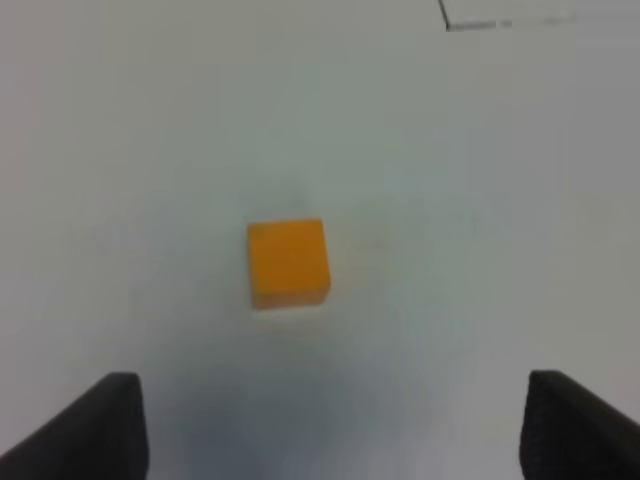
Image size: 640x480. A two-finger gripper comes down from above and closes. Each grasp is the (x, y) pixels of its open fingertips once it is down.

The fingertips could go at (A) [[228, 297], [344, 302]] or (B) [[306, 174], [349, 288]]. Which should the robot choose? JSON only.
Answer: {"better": "A", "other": "slips"}

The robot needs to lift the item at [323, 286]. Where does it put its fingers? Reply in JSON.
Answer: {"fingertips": [[229, 279], [340, 269]]}

